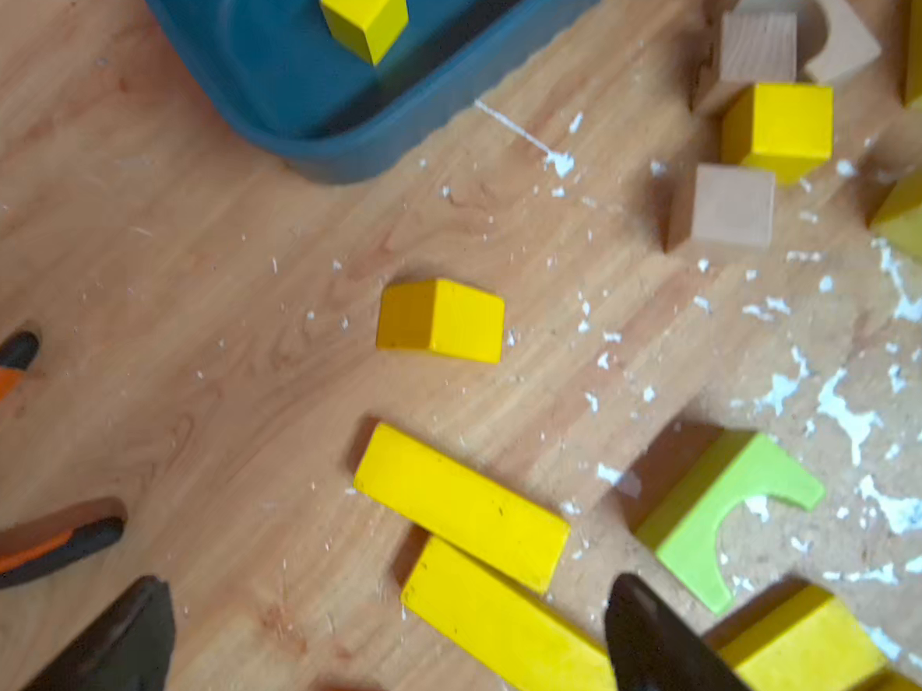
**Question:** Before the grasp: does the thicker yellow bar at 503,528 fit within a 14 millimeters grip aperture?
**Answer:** No.

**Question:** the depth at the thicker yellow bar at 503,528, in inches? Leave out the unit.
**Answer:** 8.7

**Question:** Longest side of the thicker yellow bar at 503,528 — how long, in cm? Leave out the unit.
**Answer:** 9.0

